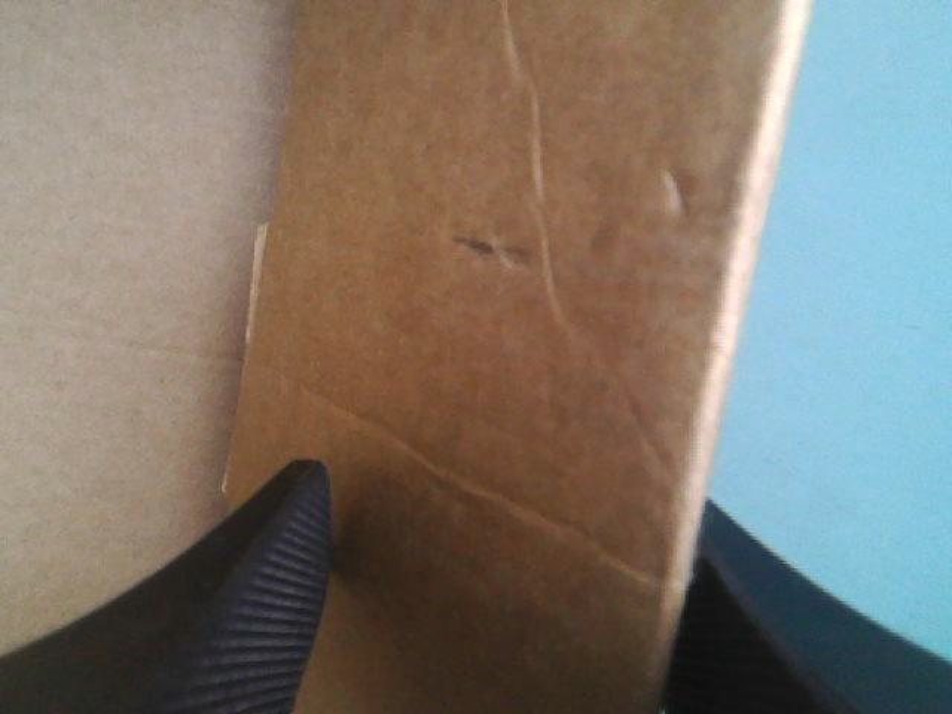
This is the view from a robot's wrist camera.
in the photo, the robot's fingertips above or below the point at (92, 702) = above
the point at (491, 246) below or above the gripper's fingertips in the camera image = above
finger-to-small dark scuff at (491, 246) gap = 0.047 m
